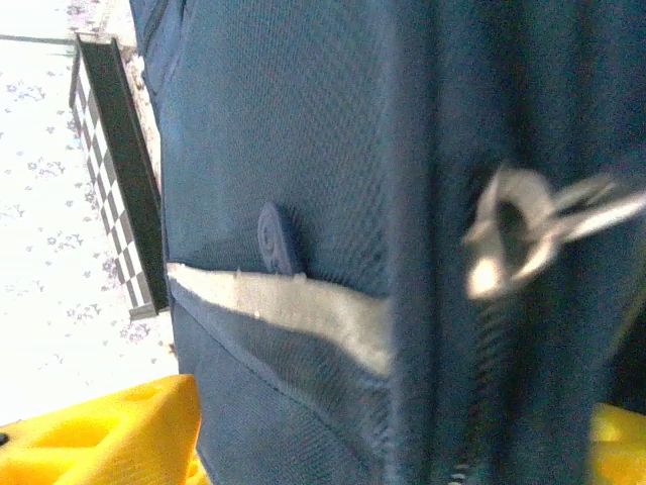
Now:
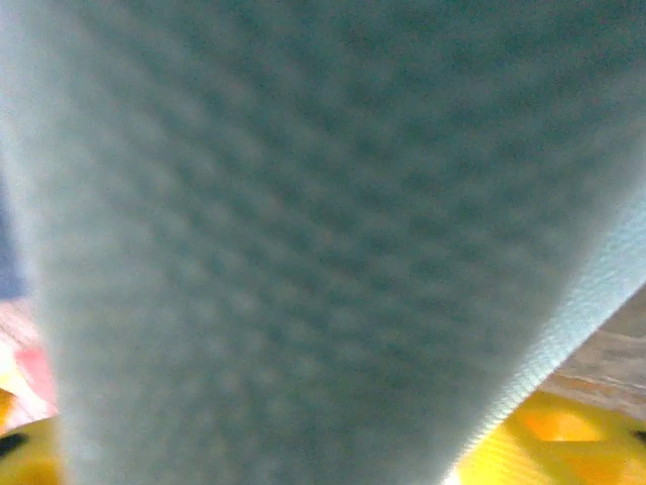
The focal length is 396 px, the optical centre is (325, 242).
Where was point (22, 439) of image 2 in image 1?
on the gripper
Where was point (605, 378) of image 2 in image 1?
out of view
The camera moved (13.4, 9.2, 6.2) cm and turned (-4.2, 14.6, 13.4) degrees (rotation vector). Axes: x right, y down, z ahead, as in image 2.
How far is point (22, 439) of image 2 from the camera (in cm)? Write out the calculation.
Same point in image 1: it moves with the camera, so can't triangulate
Depth ≈ 6.3 cm
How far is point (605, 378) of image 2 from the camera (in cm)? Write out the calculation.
Same point in image 1: out of view, so can't triangulate
Depth ≈ 7.5 cm
